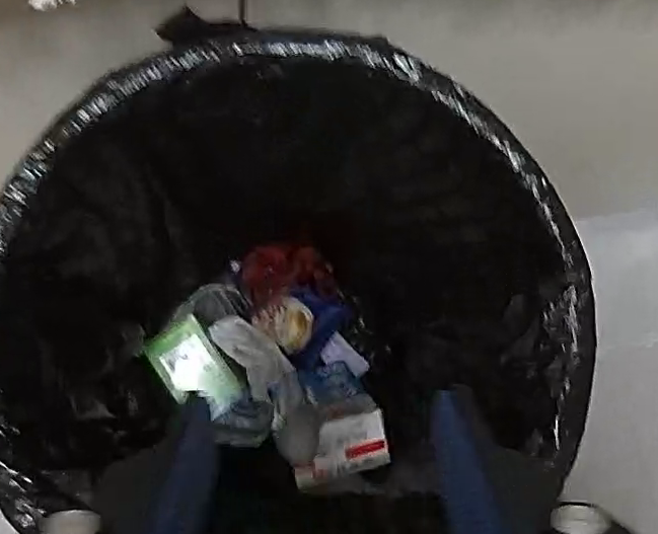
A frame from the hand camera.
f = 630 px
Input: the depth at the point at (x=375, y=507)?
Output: 332 mm or so.
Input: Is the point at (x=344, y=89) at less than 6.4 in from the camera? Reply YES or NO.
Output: NO
